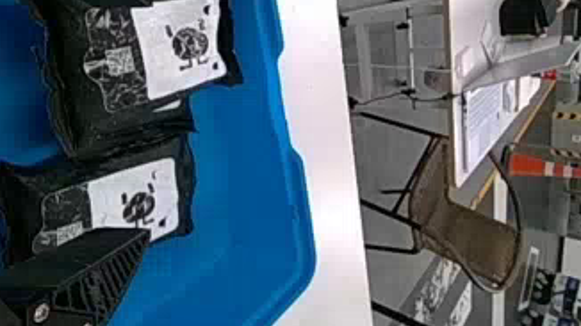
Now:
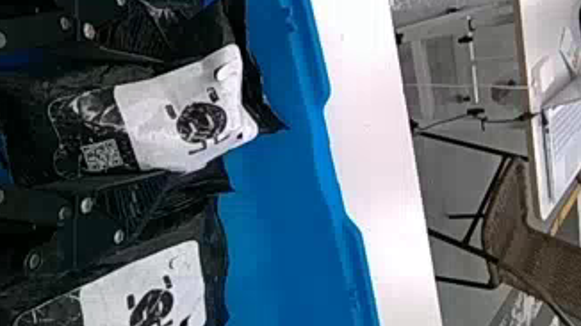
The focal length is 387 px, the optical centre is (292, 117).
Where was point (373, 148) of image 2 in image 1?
[315, 106]
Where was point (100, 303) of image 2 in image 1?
[102, 196]
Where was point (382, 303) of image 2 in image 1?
[316, 236]
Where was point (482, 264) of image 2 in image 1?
[408, 231]
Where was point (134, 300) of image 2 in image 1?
[126, 198]
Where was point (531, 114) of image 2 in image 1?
[453, 95]
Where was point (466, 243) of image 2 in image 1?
[395, 212]
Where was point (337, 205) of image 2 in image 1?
[285, 141]
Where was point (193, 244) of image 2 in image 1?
[171, 162]
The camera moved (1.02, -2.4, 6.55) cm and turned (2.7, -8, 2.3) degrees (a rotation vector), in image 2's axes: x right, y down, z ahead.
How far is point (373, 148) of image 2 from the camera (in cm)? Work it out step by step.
Match in image 1: (315, 106)
Lens distortion: small
Without the rotation = (315, 106) rotated by (-2.7, 8, -2.3) degrees = (370, 122)
Parallax in y = 122 − 148 = -26 px
Pixels from centre = 122 − 117 = 5 px
Depth = (focal length × move down − pixels from centre × move ahead) / parallax = (387 × (-2.4) − 5 × 6.55) / (-26) = (-928.8 − 32.75) / (-26) = -961.55 / (-26) = 37.0 cm
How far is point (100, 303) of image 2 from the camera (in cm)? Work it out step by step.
Match in image 1: (102, 196)
Lens distortion: small
Without the rotation = (102, 196) rotated by (-2.7, 8, -2.3) degrees = (167, 216)
Parallax in y = 216 − 303 = -87 px
Pixels from centre = 216 − 117 = 99 px
Depth = (focal length × move down − pixels from centre × move ahead) / parallax = (387 × (-2.4) − 99 × 6.55) / (-87) = (-928.8 − 648.45) / (-87) = -1577.25 / (-87) = 18.1 cm
